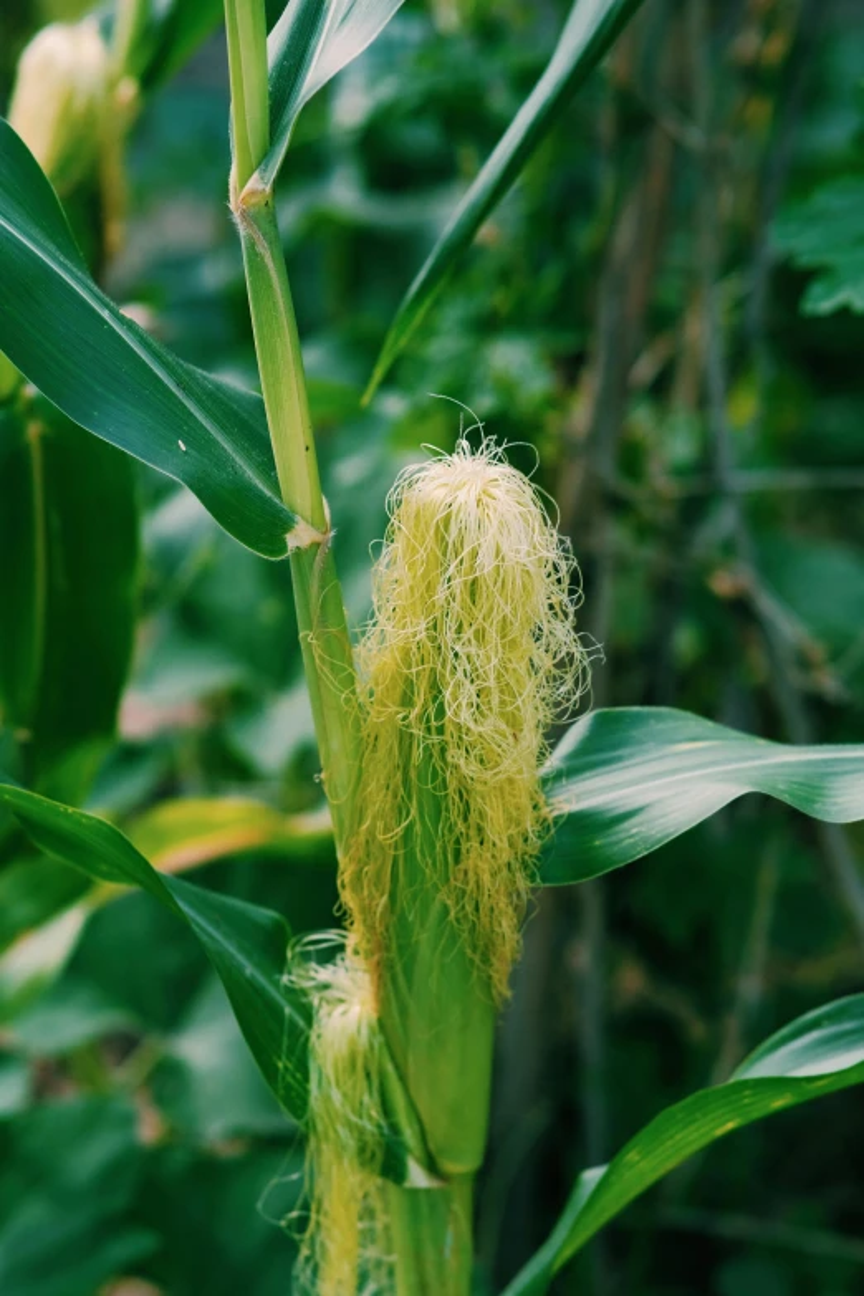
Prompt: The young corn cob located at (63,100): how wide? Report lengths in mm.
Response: 44 mm.

